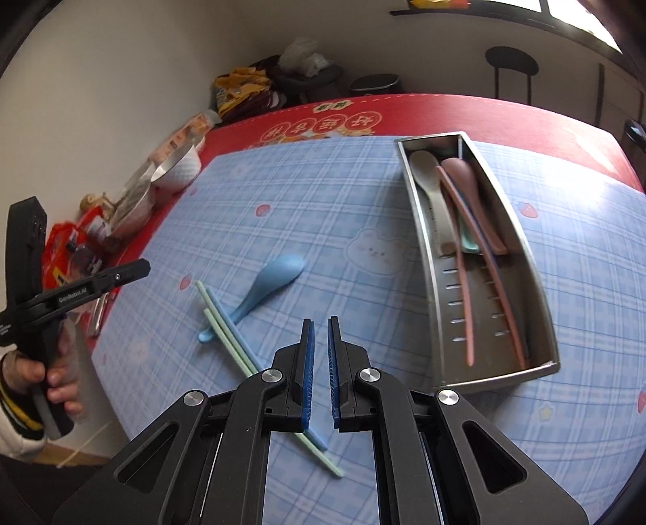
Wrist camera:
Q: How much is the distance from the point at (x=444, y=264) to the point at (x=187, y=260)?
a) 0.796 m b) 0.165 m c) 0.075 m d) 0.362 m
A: d
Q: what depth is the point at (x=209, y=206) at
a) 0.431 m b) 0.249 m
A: a
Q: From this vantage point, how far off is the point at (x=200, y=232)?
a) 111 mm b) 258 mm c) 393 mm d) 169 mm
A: c
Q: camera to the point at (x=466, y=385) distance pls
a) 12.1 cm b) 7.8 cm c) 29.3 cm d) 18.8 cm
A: a
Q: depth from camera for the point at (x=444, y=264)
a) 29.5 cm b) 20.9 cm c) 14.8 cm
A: b
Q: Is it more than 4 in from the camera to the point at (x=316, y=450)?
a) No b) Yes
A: b
